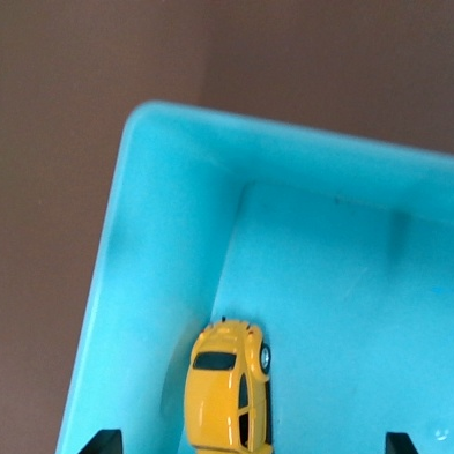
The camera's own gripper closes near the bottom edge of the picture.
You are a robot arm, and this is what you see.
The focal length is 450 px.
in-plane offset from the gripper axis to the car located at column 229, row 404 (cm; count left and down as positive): [+2.1, +2.0]
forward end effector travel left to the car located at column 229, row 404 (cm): 8.4
